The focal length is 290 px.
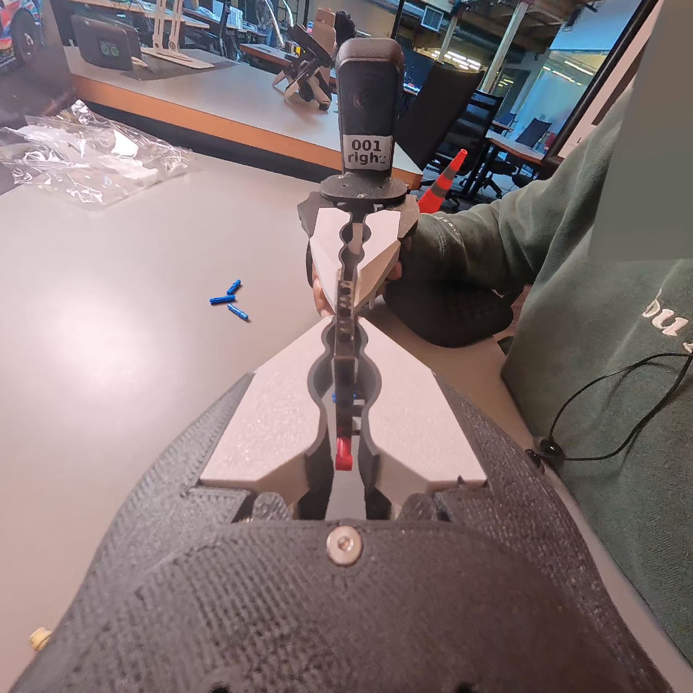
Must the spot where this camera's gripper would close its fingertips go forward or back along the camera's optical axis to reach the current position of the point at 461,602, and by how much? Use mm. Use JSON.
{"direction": "back", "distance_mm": 109}

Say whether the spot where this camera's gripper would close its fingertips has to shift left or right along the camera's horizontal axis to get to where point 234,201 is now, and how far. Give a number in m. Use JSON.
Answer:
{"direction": "left", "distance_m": 0.172}

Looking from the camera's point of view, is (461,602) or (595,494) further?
(595,494)

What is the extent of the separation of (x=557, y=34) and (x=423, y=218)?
25.520ft

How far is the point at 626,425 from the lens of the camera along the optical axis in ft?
0.63

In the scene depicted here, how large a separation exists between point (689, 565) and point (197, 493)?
259 mm

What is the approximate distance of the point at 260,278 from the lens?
12.92 inches

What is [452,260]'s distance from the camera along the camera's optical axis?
384mm

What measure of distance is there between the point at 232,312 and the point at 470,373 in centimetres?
24.9

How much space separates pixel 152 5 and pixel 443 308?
4.80 m

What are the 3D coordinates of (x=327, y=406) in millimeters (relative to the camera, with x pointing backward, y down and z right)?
(-233, 48, -15)

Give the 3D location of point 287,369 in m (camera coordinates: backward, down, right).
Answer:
(-0.097, 0.008, -0.020)

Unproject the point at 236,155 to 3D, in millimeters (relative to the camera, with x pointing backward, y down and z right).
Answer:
(-572, -376, -215)

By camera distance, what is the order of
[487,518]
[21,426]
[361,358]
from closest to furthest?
[487,518] < [361,358] < [21,426]

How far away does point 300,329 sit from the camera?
0.29 metres

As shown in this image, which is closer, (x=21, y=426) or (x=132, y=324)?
(x=21, y=426)

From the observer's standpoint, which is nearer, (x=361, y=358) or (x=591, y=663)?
(x=591, y=663)

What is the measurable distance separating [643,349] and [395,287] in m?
0.23

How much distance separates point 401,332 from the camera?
32.6 centimetres

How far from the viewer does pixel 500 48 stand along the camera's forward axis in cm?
498.8

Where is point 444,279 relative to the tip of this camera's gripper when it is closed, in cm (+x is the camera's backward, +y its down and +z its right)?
(-25.0, -7.8, 13.6)

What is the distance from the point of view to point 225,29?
3.96m

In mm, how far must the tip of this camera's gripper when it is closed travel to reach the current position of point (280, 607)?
122

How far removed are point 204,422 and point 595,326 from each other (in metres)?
0.28

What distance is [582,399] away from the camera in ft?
0.74

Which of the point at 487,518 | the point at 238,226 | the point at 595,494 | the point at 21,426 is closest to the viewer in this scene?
the point at 487,518

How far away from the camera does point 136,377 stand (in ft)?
0.68
